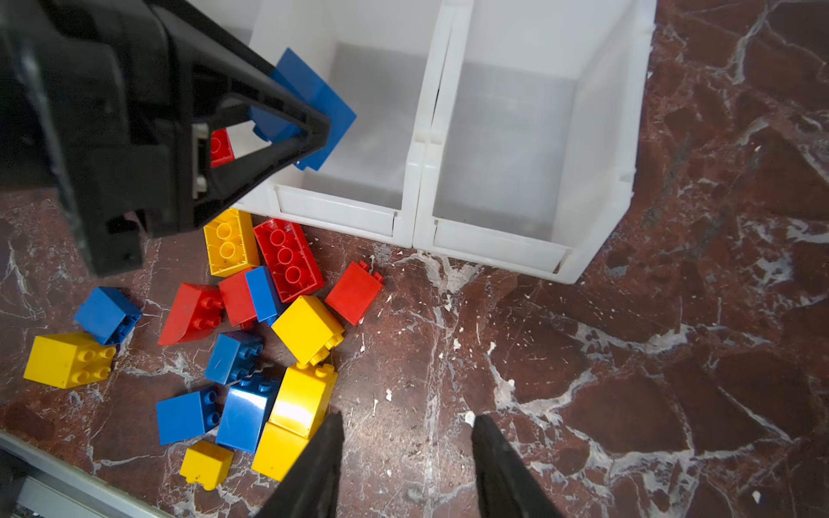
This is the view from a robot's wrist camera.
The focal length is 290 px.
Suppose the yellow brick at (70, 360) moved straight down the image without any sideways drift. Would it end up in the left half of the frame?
yes
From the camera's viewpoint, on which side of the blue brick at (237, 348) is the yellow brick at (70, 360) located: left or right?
left
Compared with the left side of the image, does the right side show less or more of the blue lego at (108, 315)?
less
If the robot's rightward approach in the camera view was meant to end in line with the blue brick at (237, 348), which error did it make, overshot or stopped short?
overshot
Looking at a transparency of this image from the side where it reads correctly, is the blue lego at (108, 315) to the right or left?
left
